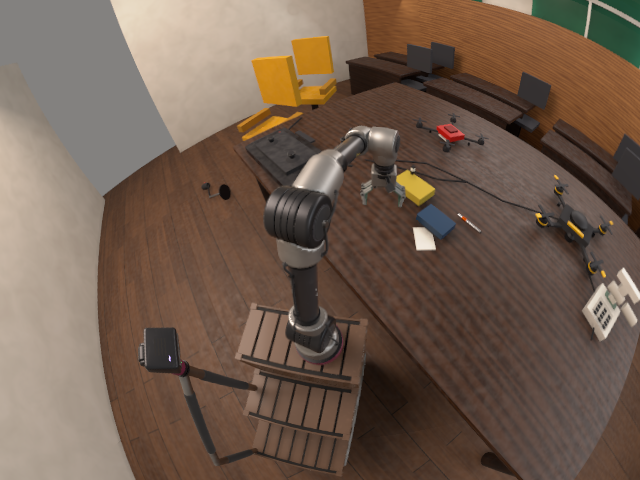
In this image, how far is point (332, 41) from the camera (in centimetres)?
398.7

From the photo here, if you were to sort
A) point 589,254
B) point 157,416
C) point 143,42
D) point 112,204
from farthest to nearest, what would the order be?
point 112,204, point 143,42, point 157,416, point 589,254

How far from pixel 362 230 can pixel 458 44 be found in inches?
156.34

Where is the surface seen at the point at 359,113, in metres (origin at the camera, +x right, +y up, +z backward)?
(0.359, 1.148, -2.096)

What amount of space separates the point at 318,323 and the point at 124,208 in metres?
4.14

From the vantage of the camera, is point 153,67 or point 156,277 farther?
point 153,67

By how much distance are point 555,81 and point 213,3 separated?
5.06 meters

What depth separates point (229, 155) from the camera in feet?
11.37

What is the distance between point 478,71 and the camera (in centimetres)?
284.6

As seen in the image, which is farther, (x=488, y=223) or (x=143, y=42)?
(x=143, y=42)

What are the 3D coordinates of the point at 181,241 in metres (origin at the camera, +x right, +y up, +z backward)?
(-1.551, -0.017, -2.561)

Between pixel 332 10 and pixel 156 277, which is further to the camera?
pixel 332 10

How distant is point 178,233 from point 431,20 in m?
5.04

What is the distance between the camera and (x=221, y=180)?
3.11 meters

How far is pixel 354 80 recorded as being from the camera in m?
3.90

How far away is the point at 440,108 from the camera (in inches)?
80.29

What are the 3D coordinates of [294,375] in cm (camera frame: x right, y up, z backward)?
(-10.7, -56.7, -95.8)

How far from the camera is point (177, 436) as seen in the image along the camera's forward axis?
1.35m

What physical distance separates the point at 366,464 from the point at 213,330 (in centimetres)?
155.1

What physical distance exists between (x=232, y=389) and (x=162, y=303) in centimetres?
114.5

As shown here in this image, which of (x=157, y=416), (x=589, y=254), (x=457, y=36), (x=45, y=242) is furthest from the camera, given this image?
(x=457, y=36)

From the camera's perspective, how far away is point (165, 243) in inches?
101.90

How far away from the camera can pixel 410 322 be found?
0.98 metres
